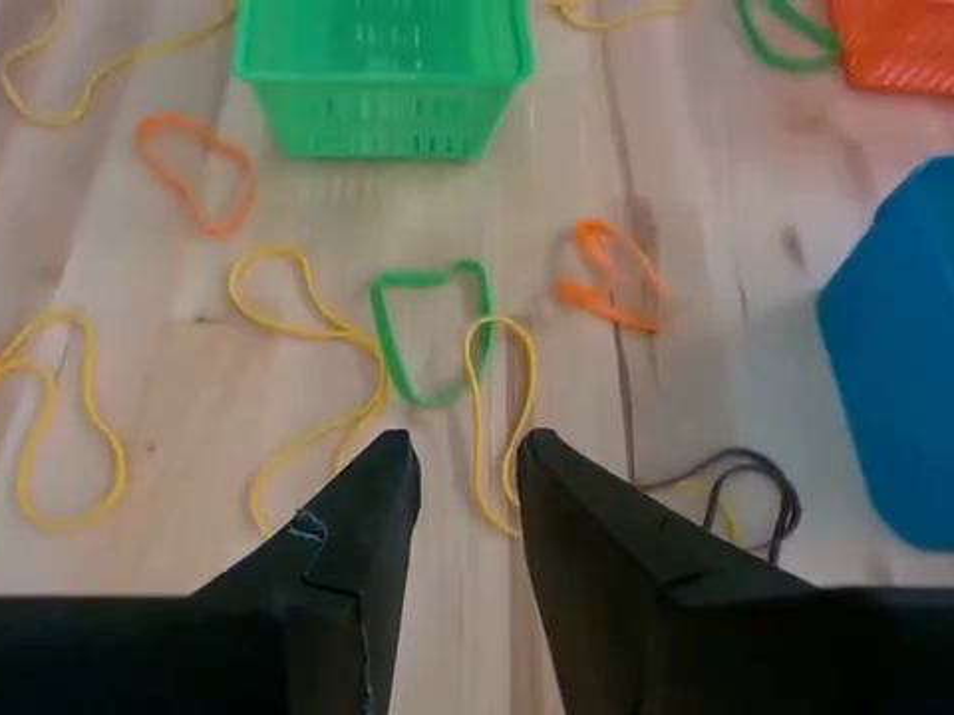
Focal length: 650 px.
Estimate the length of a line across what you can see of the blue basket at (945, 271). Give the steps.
Actual span ≈ 13.0 cm
Edge pixels: (935, 159), (935, 549)
Apparent span = 549 − 159 = 390 px
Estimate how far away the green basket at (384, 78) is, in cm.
23.8
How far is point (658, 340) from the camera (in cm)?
25.6
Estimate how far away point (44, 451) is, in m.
0.225
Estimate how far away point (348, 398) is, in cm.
23.9
